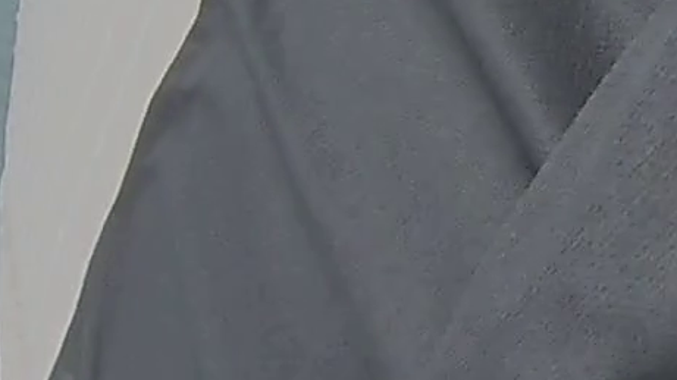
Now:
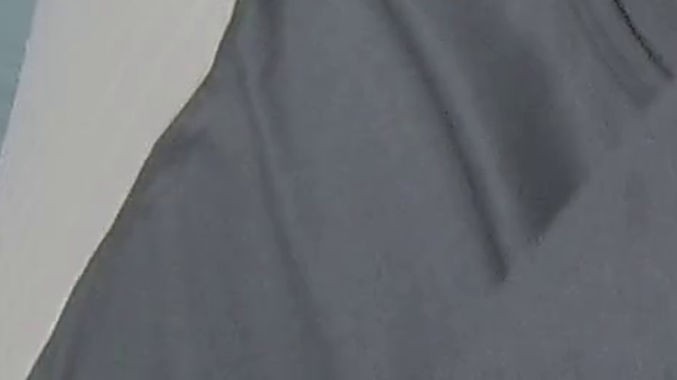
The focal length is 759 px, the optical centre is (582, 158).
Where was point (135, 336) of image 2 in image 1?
[157, 310]
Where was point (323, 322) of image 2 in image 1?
[352, 282]
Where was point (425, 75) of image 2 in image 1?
out of view
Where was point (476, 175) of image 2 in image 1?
[509, 102]
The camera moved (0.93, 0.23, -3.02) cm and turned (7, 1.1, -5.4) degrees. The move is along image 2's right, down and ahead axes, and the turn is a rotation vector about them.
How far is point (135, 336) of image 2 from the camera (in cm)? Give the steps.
In image 1: (157, 310)
Lens distortion: too large to triangulate
Estimated depth ~ 37.5 cm
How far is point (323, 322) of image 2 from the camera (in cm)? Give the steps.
In image 1: (352, 282)
Lens distortion: too large to triangulate
Estimated depth ~ 25.0 cm
